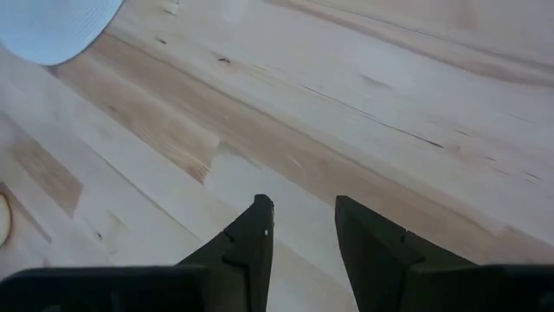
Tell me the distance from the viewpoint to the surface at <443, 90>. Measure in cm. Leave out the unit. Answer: 16.5
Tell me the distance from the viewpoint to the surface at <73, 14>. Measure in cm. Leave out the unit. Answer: 31.5
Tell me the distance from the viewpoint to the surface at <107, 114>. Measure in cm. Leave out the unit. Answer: 29.5
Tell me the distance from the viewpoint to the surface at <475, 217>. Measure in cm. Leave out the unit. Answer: 15.8
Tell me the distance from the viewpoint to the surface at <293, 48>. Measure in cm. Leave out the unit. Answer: 20.5
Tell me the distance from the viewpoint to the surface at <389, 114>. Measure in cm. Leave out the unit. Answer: 17.8
